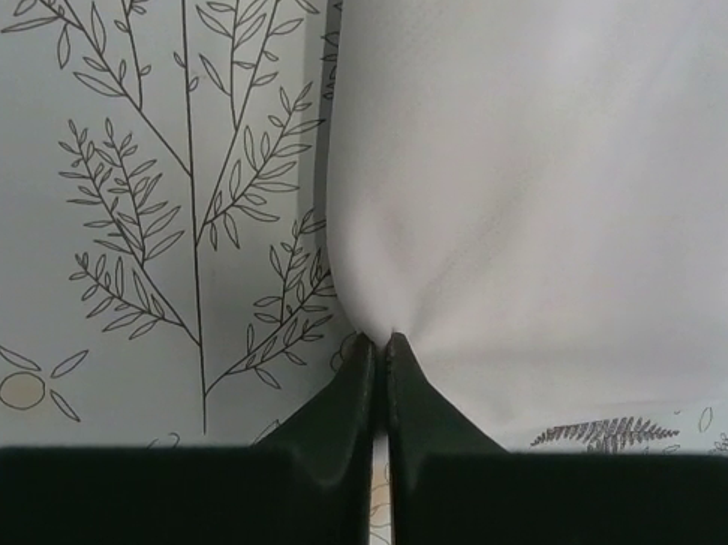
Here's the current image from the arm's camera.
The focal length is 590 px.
distance from camera to pixel (325, 312) ... 0.147 m
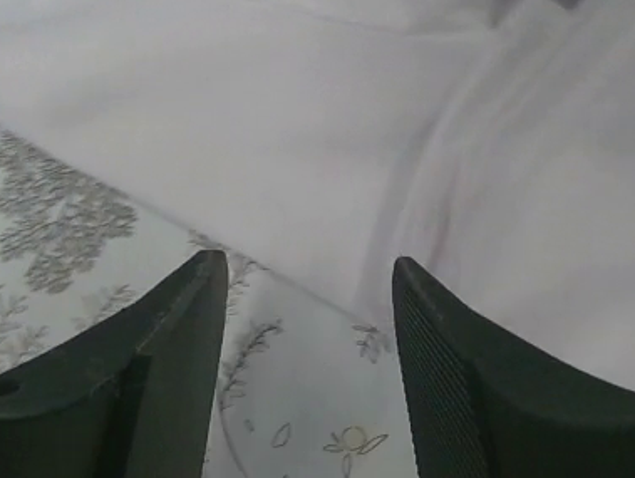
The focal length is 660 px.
distance from camera to pixel (587, 351) ... 0.205 m
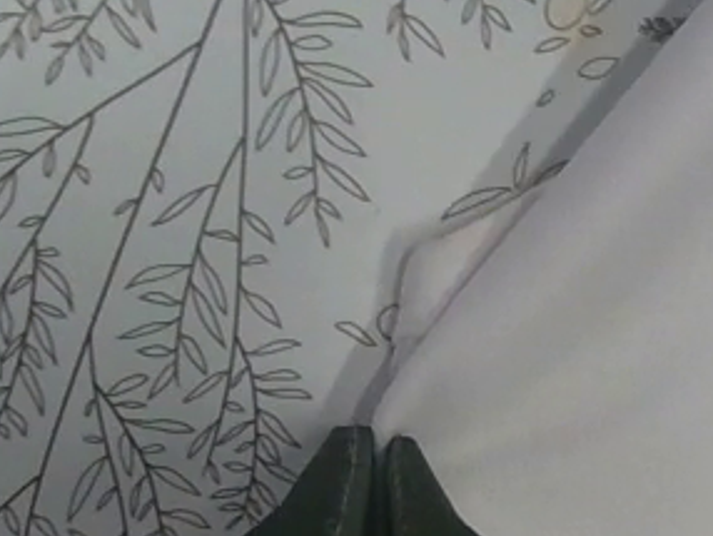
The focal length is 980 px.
distance from camera to pixel (21, 529) ... 0.142 m
